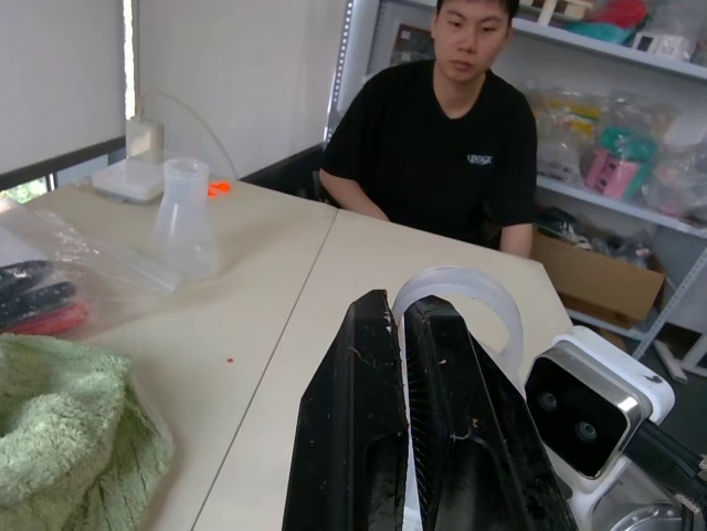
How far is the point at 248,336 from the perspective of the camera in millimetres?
460

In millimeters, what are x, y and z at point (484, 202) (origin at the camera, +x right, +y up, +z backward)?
(336, 165, -1092)

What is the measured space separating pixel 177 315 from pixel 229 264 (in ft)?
0.40

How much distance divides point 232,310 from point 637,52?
147.3 cm

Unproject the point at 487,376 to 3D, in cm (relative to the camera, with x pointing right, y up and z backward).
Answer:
(2.2, -1.7, -7.0)

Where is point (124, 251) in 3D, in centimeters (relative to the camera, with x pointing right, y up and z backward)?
(-24.2, 1.8, -46.6)

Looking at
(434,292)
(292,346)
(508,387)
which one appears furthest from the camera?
(292,346)

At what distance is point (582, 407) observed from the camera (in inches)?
6.66

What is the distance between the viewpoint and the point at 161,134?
0.72 meters

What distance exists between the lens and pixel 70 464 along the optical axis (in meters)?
0.25

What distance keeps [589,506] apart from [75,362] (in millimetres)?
360

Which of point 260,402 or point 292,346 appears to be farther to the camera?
point 292,346

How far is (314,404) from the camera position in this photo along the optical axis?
67 mm

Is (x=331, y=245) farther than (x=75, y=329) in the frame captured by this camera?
Yes

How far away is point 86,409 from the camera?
0.929ft

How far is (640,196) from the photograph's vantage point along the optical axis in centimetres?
155.2

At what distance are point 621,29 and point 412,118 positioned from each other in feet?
2.96

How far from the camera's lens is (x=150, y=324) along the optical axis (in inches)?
17.34

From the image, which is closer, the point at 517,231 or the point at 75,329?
the point at 75,329

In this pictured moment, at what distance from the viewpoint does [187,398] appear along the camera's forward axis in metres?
0.37

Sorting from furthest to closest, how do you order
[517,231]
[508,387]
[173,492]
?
[517,231] > [173,492] > [508,387]

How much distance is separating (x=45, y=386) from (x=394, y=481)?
34.7 centimetres

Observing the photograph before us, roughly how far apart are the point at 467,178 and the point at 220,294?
2.332 ft
